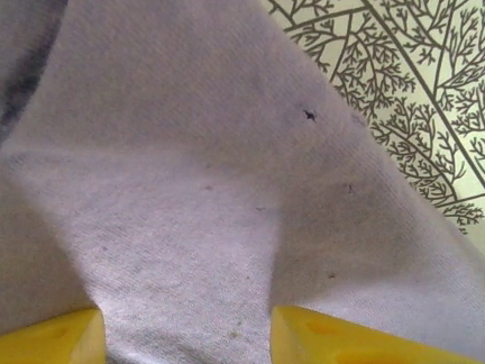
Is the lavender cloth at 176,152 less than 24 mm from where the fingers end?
no

